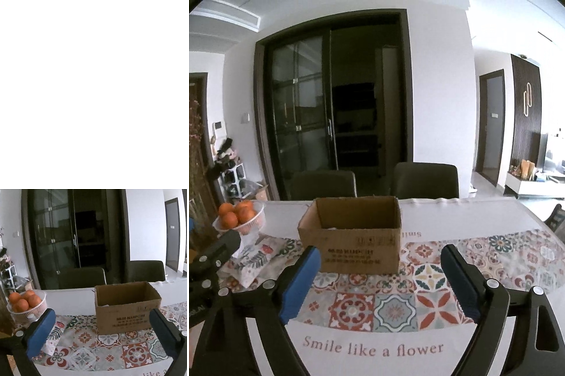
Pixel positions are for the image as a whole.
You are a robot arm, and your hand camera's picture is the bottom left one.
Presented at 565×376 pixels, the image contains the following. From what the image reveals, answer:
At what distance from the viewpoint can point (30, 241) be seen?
157.2 cm

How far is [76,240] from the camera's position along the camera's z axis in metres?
1.565

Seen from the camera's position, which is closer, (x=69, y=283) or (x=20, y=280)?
(x=69, y=283)

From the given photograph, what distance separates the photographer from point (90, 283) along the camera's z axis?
847 millimetres

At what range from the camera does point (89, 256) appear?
1760 millimetres

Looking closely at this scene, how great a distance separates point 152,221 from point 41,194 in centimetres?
171.2

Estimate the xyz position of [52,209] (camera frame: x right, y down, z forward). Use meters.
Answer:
(-0.627, -1.053, 1.380)

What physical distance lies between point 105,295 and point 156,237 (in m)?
1.383

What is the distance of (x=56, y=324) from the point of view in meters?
0.425

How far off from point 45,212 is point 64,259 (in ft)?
2.637

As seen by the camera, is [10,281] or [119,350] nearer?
[119,350]

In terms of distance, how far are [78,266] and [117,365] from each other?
5.049 ft

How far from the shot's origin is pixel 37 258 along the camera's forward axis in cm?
169.5

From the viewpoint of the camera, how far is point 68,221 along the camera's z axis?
1454 mm

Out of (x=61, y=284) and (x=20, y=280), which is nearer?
(x=61, y=284)

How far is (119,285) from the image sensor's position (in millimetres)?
481

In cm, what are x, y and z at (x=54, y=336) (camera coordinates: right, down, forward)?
(-14.9, 20.1, 38.2)
